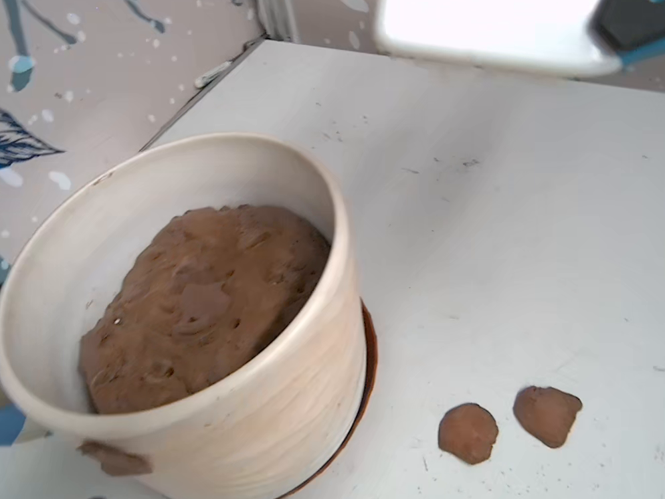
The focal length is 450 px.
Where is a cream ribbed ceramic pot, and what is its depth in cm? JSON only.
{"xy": [242, 440], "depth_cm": 22.6}
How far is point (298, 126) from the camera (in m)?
0.616
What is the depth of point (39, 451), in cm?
38.2
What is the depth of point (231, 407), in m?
0.203
